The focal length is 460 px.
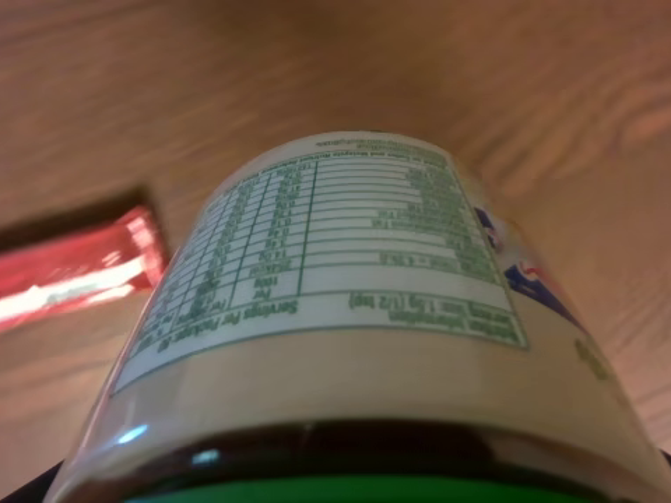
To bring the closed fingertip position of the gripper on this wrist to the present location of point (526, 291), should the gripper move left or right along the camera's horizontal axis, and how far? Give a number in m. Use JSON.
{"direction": "right", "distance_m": 0.028}

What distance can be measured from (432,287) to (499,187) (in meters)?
0.286

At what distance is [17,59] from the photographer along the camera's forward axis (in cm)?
24.7

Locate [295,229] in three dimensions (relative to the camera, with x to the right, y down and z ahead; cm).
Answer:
(-0.6, -0.3, 7.3)

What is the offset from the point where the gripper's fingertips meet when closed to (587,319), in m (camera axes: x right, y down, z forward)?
(0.202, 0.020, 0.265)

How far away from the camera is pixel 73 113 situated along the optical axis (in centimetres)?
25.7

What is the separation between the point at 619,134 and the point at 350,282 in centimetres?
36.1

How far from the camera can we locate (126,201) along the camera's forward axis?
10.67 inches

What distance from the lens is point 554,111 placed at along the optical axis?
0.323m

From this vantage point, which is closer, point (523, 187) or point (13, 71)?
point (13, 71)

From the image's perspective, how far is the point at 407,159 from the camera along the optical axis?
8.8cm

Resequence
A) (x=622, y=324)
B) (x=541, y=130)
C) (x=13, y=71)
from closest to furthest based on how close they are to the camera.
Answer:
(x=13, y=71), (x=541, y=130), (x=622, y=324)

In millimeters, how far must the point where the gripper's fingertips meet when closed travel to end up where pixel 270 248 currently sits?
44

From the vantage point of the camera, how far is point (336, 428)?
4.9cm

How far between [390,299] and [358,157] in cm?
3.6

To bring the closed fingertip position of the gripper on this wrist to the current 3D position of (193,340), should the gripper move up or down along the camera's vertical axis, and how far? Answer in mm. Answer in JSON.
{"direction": "up", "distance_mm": 22}

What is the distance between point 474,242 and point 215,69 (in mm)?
243

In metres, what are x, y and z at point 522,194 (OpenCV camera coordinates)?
(0.137, -0.041, 0.328)

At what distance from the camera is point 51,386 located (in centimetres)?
27.9

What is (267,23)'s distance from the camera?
272 mm

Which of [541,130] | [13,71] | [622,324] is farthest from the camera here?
[622,324]

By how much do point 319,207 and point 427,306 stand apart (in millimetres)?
26

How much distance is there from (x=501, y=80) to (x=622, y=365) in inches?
10.14

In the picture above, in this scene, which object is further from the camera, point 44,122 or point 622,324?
point 622,324

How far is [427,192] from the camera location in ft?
0.264

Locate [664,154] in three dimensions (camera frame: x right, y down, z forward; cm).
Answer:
(26.1, -7.7, 35.0)

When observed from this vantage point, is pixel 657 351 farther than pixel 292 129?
Yes
